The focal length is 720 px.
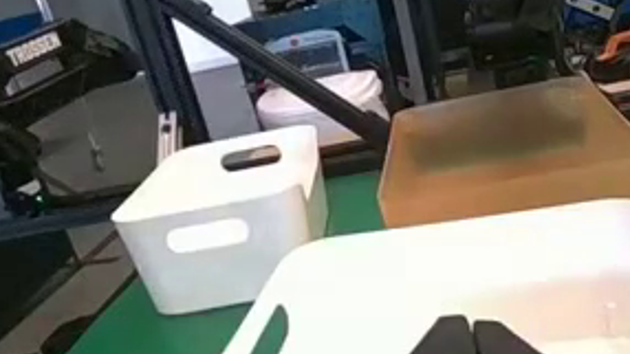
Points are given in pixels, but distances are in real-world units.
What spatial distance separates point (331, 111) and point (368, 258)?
0.39 meters

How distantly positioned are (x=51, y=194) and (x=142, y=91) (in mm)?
173

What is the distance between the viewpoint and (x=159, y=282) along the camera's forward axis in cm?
52.9

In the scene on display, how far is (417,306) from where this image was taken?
39.0 centimetres

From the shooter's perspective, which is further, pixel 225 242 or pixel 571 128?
pixel 571 128

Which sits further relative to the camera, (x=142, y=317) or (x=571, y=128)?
(x=571, y=128)

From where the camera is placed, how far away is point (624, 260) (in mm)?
347

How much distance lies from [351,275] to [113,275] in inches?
15.20

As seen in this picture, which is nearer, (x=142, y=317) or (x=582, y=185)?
(x=582, y=185)

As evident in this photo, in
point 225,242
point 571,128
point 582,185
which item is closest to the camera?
point 582,185

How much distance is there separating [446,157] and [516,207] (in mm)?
245

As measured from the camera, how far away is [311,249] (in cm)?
39.3

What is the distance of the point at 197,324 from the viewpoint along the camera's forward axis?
0.53 m

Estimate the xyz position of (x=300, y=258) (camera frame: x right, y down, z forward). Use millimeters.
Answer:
(-6, 44, 390)

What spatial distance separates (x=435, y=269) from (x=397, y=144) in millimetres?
265

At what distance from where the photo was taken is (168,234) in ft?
1.68

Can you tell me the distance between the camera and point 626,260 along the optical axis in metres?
0.35

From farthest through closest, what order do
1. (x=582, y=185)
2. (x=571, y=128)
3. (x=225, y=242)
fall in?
(x=571, y=128) > (x=225, y=242) > (x=582, y=185)

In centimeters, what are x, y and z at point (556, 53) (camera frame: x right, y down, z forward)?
(23.9, -12.2, 69.2)

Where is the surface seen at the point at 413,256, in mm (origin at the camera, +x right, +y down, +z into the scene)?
(54, 43, 383)

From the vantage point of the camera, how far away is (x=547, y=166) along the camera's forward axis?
0.63 metres

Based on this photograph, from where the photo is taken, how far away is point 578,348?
367 millimetres

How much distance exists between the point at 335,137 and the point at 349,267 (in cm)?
51.6
